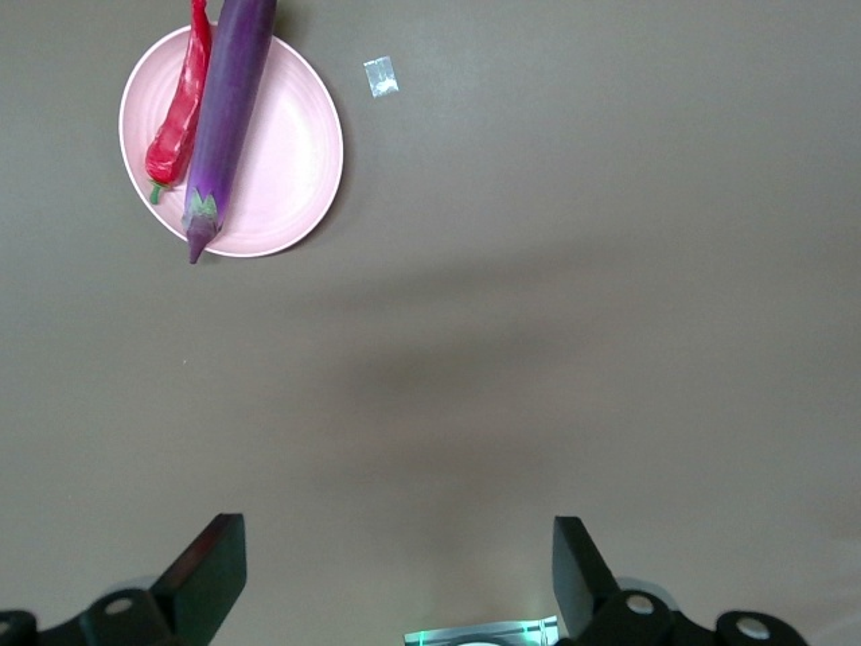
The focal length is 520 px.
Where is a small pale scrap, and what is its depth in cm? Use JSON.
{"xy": [381, 73], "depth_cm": 46.6}
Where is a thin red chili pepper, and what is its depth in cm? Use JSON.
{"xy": [168, 154], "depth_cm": 46.2}
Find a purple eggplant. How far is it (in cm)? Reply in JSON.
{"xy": [246, 20], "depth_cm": 40.7}
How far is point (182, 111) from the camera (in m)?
0.452
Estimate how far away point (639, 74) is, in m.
0.465
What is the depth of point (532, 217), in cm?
50.3
